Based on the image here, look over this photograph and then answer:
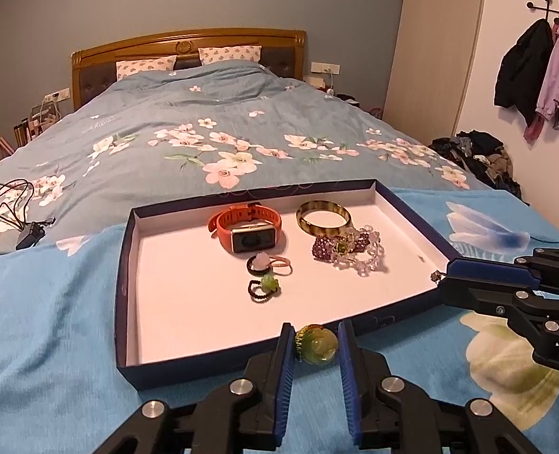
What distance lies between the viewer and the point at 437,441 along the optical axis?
0.153 feet

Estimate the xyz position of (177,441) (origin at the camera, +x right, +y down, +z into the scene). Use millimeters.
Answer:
(-31, 59, 62)

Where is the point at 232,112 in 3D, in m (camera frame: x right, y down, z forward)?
(-0.195, -0.457, 1.097)

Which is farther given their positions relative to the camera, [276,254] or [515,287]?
[276,254]

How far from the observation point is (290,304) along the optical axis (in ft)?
0.75

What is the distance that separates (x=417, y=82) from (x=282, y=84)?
45.37 inches

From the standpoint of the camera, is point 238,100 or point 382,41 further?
point 382,41

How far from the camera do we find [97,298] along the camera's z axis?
0.22 m

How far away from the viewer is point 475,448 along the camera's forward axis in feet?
0.14

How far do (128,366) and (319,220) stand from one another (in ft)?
0.82

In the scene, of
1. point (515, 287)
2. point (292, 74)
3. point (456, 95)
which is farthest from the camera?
point (292, 74)

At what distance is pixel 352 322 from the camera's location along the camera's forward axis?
186 mm

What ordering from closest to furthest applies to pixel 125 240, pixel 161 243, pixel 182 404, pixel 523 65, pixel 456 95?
pixel 182 404
pixel 125 240
pixel 161 243
pixel 523 65
pixel 456 95

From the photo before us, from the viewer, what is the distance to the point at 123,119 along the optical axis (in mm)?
873

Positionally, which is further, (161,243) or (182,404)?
(161,243)

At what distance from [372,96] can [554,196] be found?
6.034 feet

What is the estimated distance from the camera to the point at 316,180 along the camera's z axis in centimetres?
56.1

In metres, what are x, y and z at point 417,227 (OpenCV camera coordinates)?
(0.153, -0.002, 0.300)

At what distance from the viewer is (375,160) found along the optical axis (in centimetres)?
74.6

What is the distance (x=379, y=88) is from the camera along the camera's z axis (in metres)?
2.40

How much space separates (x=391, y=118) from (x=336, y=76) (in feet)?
2.12

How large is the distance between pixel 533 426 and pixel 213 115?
1.08 meters

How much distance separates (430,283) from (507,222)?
253mm
